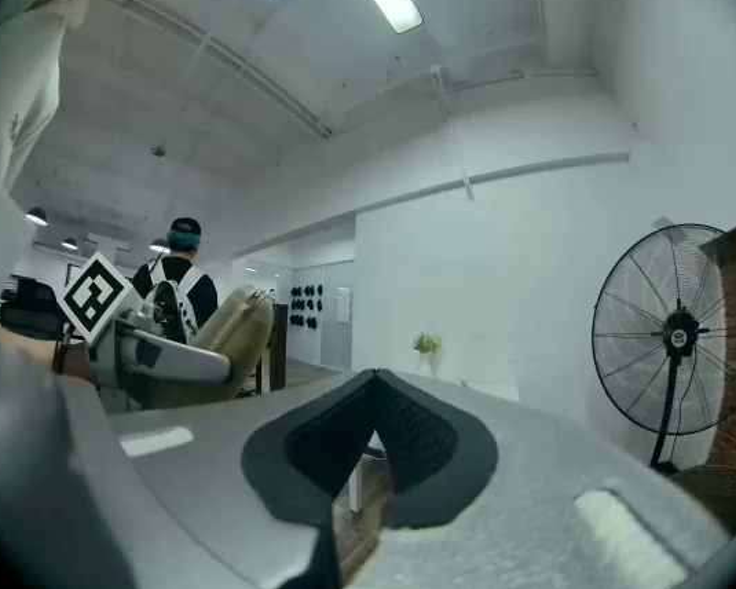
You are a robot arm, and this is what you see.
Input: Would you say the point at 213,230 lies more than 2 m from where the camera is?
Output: yes
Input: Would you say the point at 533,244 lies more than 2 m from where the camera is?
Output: no
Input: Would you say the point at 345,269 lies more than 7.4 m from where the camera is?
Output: no
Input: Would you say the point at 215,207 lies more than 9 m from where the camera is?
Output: no
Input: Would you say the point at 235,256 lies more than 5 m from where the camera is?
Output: no
